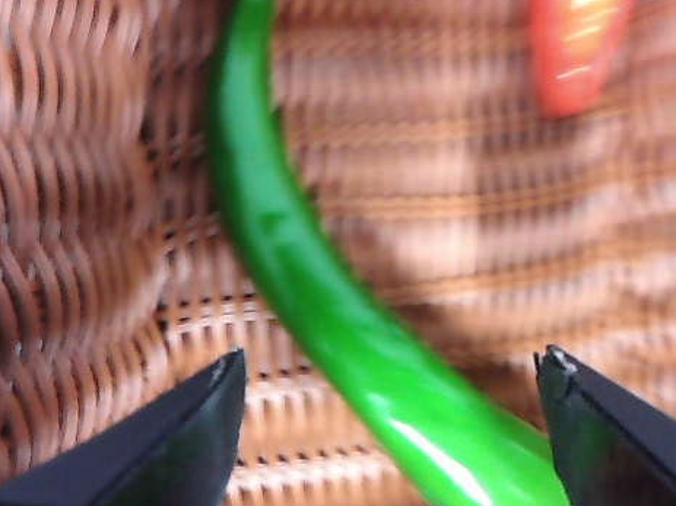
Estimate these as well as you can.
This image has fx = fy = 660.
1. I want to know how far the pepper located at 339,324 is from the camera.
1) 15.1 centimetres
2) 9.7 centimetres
1
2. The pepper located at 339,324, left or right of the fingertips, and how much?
Left: 1.3 centimetres
